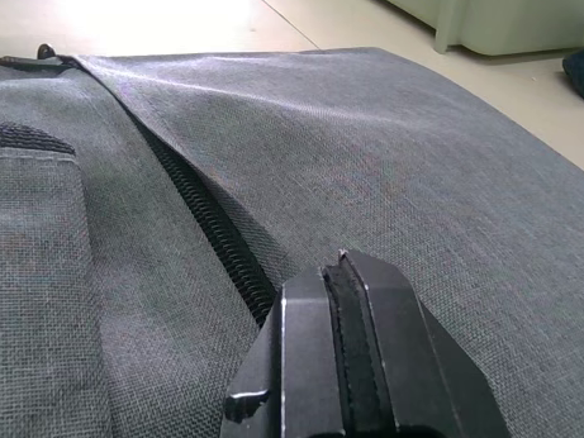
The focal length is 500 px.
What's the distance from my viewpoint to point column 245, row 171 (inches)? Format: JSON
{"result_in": 5.2}
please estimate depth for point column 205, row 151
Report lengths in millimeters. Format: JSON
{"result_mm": 138}
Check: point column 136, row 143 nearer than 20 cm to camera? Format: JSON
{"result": true}
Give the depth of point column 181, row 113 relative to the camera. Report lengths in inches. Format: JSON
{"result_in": 5.9}
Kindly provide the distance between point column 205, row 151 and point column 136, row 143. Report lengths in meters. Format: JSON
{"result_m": 0.022}
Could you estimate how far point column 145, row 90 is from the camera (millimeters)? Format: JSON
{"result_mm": 162}
